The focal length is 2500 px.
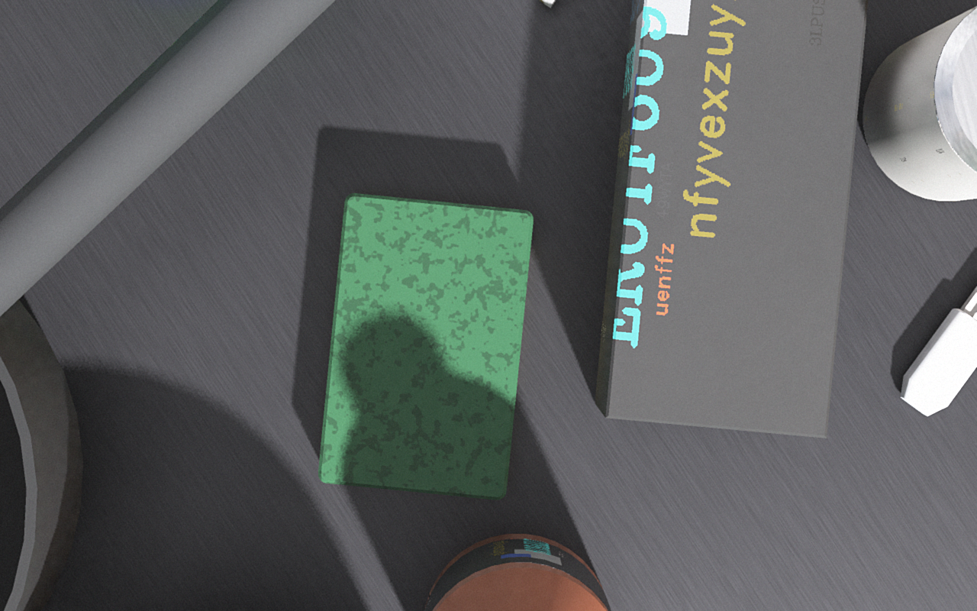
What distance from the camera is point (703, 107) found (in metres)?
0.718

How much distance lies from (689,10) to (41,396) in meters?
0.220

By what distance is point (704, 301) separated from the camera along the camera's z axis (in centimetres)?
71.9

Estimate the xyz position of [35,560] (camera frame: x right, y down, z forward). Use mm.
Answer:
(-128, 72, 709)

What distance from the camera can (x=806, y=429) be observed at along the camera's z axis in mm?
719

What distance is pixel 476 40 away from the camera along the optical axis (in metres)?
0.790

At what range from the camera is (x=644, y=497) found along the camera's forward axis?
0.792 metres

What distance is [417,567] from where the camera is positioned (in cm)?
79.3

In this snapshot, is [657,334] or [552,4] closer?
[657,334]

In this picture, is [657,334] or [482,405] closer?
[657,334]

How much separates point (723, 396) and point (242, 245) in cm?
16.8

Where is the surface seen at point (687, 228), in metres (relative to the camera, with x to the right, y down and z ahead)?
(0.057, -0.022, 0.718)

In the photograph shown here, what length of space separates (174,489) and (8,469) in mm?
52

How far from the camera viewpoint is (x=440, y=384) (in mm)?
766

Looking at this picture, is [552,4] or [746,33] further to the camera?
[552,4]

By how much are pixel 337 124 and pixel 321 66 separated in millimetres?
19

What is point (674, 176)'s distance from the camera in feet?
2.356

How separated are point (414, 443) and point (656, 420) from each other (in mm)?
85

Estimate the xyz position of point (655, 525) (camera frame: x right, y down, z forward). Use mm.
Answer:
(53, 70, 793)

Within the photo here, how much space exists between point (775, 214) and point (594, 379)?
0.101 meters

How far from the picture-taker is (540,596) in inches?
27.43
